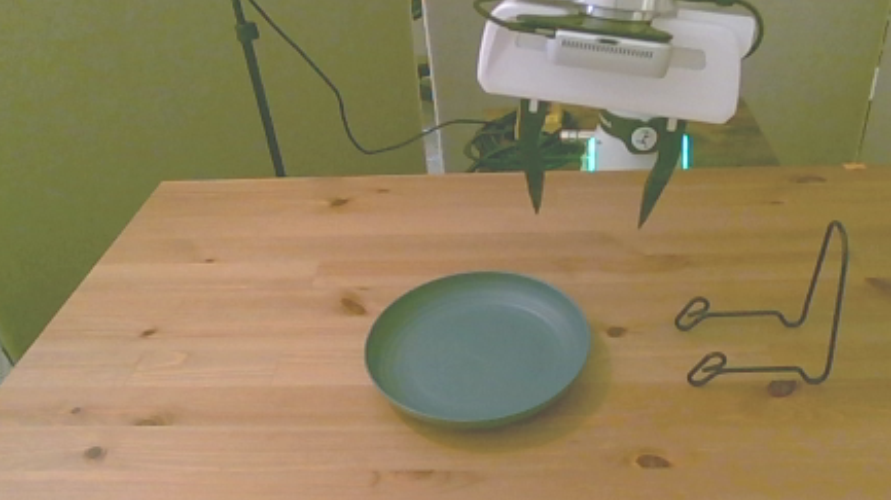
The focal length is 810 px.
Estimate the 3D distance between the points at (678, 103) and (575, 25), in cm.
9.7
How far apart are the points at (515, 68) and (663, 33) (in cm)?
11.3
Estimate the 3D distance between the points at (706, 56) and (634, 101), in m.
0.062
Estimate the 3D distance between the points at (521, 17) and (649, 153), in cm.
14.4
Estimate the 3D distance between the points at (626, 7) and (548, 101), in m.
0.102
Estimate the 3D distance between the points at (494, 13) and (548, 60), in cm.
5.3
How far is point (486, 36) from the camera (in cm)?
60.7
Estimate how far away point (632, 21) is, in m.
0.580
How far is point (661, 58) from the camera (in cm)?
59.9
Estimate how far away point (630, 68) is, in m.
0.603
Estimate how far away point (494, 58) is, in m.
0.616
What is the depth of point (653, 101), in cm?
61.0
